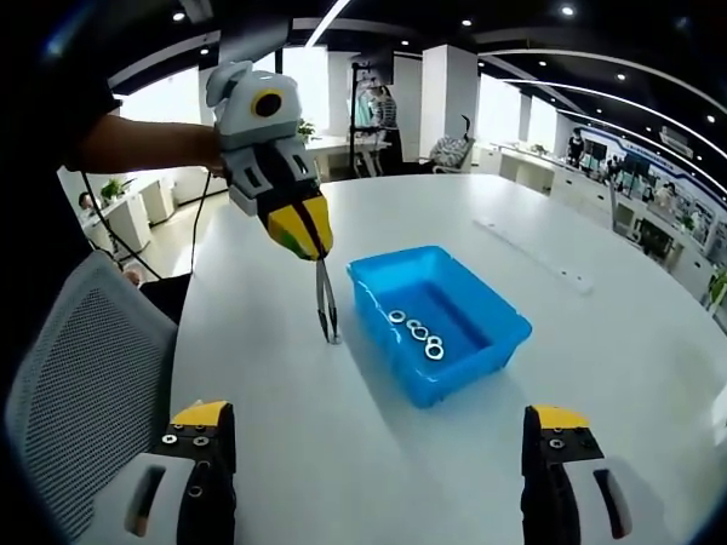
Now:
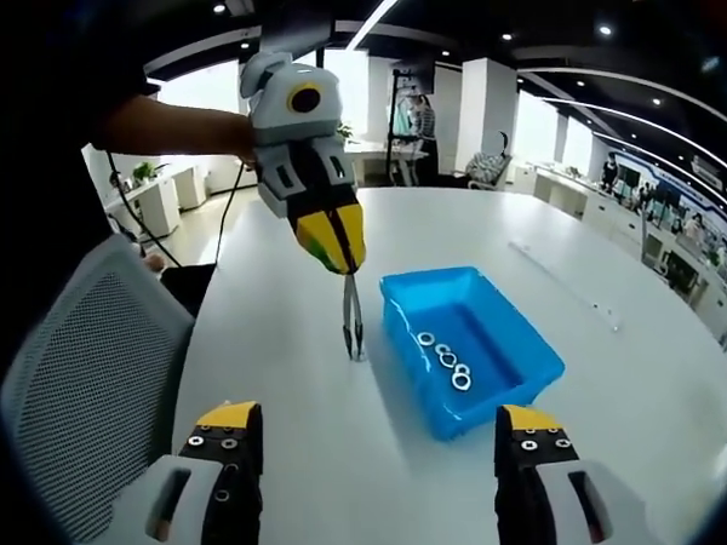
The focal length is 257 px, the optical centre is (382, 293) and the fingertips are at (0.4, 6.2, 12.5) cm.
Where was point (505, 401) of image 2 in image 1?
[478, 364]
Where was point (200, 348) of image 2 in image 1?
[185, 352]
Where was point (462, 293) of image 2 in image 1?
[428, 271]
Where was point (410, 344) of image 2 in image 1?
[380, 321]
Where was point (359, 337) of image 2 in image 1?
[334, 320]
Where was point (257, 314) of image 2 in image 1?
[235, 314]
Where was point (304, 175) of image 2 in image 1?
[270, 174]
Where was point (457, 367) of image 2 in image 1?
[429, 339]
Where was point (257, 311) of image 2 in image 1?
[235, 312]
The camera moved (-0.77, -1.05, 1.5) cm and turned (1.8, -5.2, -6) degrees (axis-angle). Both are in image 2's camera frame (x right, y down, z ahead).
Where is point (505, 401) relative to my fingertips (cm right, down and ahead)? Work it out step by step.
Same point in image 1: (478, 364)
Lens distortion: too large to triangulate
Depth by eye ≈ 15.2 cm
Right of the camera ≈ 8.6 cm
Down from the camera ≈ 7.5 cm
From the fingertips = (right, down, depth) - fingertips = (8.6, 7.5, 15.2) - (0.4, 6.2, 12.5) = (8.2, 1.3, 2.7) cm
Is that point where the fingertips would close? no
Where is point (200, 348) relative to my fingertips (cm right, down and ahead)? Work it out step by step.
Same point in image 1: (185, 352)
Lens distortion: too large to triangulate
Depth by eye ≈ 23.3 cm
Right of the camera ≈ -20.6 cm
Down from the camera ≈ 6.2 cm
From the fingertips = (right, down, depth) - fingertips = (-20.6, 6.2, 23.3) - (0.4, 6.2, 12.5) = (-21.0, 0.0, 10.8) cm
Is that point where the fingertips would close? no
